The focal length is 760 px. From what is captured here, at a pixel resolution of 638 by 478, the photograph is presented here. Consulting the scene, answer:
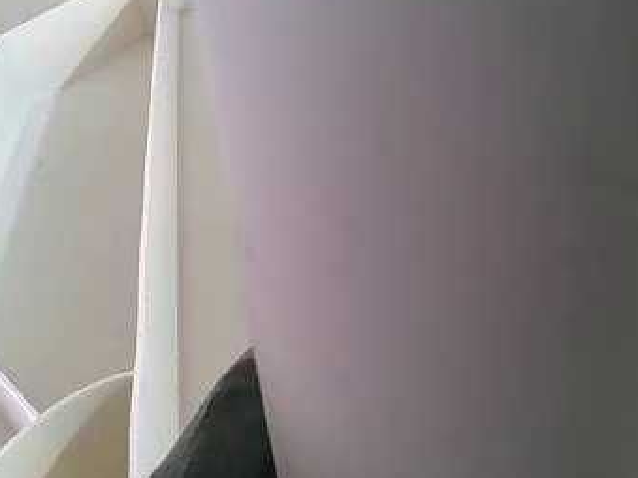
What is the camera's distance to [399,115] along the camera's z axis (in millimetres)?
50

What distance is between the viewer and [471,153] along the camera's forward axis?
4.9 cm

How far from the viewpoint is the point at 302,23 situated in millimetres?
52

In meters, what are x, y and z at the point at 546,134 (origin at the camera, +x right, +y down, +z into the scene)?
(0.014, -0.007, 0.047)

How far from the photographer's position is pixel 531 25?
0.045m

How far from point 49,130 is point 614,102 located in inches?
11.38

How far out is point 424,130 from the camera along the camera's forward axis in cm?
5.0

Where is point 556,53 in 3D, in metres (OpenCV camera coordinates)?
(0.014, -0.011, 0.045)

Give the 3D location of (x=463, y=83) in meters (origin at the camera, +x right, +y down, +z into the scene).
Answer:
(0.009, -0.010, 0.048)

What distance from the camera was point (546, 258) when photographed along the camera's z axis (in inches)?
1.98

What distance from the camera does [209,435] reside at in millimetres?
66

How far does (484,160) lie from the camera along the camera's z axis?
0.161 feet

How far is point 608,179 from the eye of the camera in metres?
0.047
